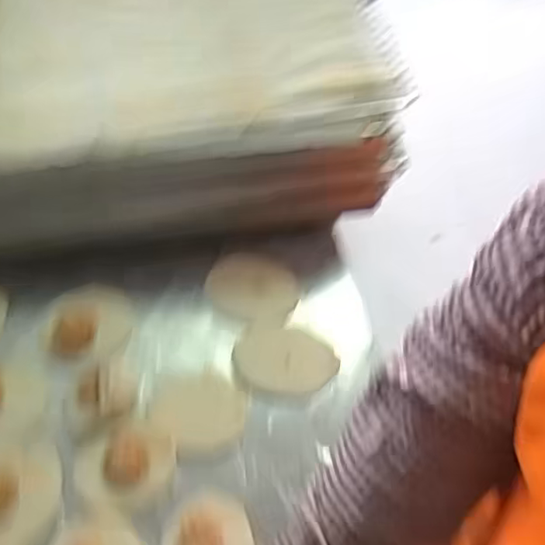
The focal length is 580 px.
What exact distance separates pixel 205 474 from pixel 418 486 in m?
0.220

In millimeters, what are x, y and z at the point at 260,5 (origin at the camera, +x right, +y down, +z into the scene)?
(-15, -263, 593)

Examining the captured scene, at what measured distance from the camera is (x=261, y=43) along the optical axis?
585 millimetres

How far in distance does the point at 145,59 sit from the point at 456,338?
0.405 meters

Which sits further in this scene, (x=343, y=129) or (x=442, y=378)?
(x=343, y=129)

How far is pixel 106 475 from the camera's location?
0.494 meters

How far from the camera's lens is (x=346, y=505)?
14.27 inches

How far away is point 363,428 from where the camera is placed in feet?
1.231

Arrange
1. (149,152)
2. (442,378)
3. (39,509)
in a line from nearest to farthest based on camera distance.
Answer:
(442,378) < (39,509) < (149,152)

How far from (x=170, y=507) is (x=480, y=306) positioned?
0.320 metres

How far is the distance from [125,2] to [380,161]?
0.306 m

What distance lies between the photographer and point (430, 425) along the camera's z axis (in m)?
0.348

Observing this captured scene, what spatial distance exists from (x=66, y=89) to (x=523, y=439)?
0.493 m

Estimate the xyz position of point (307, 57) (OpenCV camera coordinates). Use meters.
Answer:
(0.032, -0.211, 0.596)

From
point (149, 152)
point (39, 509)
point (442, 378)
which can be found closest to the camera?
point (442, 378)

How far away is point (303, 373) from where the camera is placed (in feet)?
1.836

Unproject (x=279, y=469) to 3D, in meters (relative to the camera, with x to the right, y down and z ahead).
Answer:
(0.005, 0.177, 0.512)

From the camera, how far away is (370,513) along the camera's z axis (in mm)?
352

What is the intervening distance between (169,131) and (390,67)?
22.6cm

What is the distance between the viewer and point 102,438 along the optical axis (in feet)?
1.661

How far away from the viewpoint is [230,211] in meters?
0.626

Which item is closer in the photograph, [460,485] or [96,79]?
[460,485]

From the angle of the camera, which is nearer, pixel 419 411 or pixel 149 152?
pixel 419 411
